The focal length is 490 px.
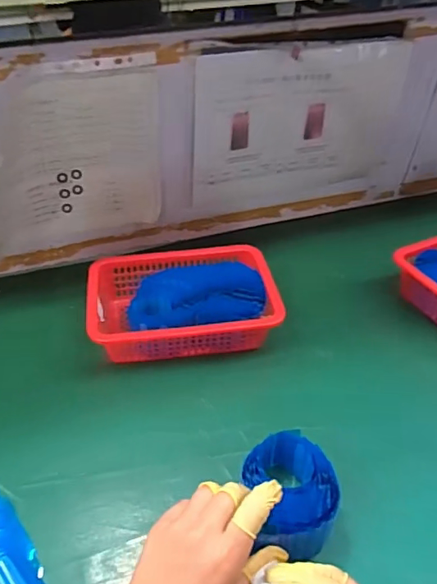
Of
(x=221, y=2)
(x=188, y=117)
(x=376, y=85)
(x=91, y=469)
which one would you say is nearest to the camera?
(x=91, y=469)

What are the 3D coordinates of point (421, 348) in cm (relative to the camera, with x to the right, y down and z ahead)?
(25.1, 7.2, 63.3)

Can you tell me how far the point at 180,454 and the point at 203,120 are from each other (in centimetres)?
42.6

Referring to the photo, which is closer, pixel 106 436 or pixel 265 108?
pixel 106 436

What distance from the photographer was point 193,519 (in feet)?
1.131

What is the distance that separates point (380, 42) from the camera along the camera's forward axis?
0.677m

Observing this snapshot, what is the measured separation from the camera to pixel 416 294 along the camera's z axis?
66.7 centimetres

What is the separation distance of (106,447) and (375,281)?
17.35 inches

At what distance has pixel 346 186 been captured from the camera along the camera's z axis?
838mm

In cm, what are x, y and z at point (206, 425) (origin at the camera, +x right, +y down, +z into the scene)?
(-1.5, 14.5, 52.9)

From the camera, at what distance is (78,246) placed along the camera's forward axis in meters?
0.719

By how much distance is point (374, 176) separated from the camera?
33.75 inches

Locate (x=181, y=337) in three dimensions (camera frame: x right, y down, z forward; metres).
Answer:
(-0.044, 0.054, 0.567)

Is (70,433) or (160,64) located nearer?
(70,433)

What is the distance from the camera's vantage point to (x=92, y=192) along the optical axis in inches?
26.45

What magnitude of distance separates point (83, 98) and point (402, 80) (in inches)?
17.80

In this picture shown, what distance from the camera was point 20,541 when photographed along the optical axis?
40.3 centimetres

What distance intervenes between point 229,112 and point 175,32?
0.125 meters

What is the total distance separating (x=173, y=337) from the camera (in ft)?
1.849

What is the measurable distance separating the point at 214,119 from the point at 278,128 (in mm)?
100

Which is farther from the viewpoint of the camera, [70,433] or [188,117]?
[188,117]

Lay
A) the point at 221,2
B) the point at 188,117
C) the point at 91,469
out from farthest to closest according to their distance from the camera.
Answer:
1. the point at 188,117
2. the point at 221,2
3. the point at 91,469

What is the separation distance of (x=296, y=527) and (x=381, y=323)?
1.115 ft
